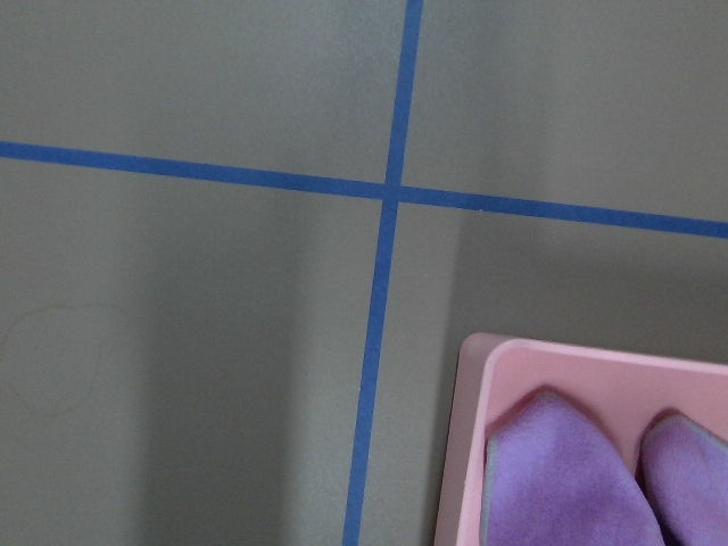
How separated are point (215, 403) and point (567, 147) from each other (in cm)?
27.0

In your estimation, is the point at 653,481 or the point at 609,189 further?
the point at 609,189

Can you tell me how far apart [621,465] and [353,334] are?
169mm

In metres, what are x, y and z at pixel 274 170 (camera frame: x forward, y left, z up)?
(0.326, 0.056, 0.063)

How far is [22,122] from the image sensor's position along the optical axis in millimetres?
325

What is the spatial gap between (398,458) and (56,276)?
0.792 ft

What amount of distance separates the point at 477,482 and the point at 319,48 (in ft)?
0.938

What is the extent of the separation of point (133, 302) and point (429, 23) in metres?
0.252

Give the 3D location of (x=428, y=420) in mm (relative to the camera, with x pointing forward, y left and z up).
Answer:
(329, -39, -93)

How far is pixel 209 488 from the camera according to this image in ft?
1.078

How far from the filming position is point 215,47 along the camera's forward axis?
32.5 centimetres

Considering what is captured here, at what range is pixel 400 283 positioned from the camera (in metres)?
0.327

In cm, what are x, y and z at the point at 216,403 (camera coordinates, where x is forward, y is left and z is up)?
(32.8, 9.3, -8.2)

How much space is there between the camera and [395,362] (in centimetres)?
32.8

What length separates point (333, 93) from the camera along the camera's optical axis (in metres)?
0.325

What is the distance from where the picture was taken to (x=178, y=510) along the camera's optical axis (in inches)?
12.95

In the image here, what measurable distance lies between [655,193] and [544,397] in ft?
0.474

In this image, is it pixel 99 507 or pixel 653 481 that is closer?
pixel 653 481

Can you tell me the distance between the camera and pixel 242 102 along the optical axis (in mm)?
325

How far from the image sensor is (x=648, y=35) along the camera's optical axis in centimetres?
32.5

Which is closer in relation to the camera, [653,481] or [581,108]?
[653,481]
